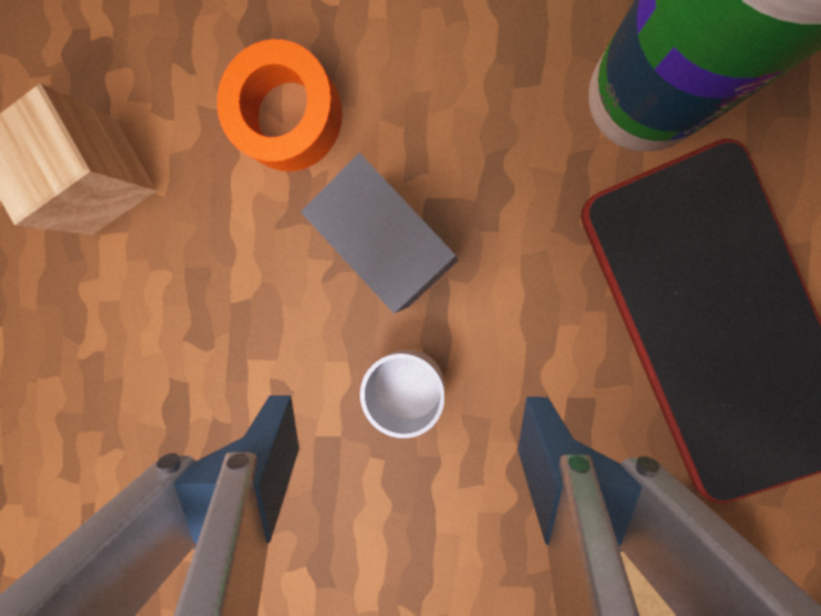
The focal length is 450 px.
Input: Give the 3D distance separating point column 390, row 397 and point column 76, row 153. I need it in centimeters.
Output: 17.1 centimetres
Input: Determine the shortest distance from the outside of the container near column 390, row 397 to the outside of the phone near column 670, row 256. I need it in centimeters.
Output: 8.4 centimetres
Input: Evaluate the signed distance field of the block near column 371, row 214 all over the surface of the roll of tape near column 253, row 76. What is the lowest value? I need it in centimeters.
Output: 2.6 centimetres
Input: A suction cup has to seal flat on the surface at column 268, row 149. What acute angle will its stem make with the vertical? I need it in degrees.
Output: 0 deg
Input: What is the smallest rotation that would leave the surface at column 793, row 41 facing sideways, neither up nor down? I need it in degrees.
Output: 0 deg
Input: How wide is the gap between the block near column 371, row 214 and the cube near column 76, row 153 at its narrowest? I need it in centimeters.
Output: 9.3 centimetres
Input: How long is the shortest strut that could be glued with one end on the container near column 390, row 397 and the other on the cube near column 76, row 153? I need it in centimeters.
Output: 14.2 centimetres
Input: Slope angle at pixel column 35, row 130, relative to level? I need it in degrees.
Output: 0 deg
